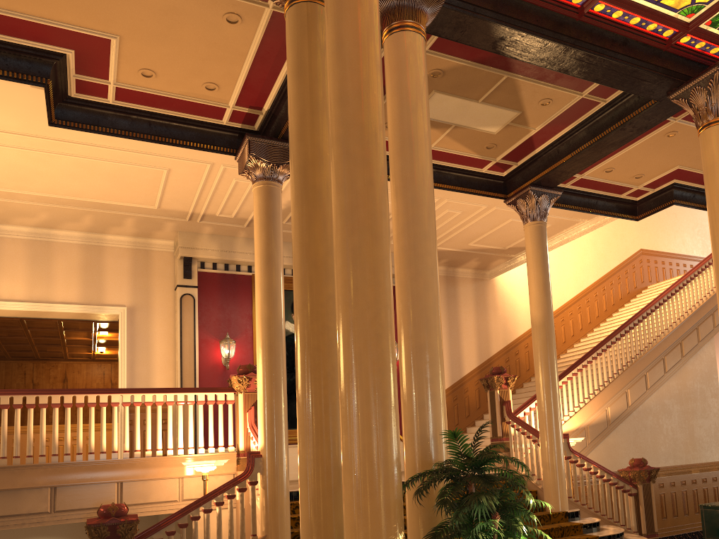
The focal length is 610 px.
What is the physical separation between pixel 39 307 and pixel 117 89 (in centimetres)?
542

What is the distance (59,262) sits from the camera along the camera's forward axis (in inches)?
462

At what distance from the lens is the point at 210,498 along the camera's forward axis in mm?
6730

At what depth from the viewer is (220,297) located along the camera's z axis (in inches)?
490

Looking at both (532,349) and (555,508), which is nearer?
(555,508)

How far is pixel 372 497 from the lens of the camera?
3250 millimetres

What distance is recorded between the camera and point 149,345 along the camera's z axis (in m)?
11.9

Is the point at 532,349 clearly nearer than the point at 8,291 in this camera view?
No

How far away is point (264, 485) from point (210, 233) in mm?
6409

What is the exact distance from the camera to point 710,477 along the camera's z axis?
457 inches

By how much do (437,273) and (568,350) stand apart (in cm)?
1213

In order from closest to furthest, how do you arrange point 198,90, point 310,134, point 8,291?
1. point 310,134
2. point 198,90
3. point 8,291

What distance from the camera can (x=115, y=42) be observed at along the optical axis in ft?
22.3

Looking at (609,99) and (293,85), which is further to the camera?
(609,99)

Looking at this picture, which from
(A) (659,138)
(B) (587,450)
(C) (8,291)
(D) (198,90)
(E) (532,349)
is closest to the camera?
(D) (198,90)

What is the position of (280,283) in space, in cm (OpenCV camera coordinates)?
(-97, 19, 773)

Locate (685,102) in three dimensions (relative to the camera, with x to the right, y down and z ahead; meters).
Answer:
(3.70, -1.90, 7.20)

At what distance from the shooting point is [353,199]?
3.76 m

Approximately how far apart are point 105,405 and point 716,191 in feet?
24.9

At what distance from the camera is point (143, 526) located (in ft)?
50.7

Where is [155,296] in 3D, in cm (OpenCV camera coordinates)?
(-389, 55, 1220)

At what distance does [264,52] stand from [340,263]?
4.08 metres

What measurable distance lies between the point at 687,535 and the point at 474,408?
5.31 meters
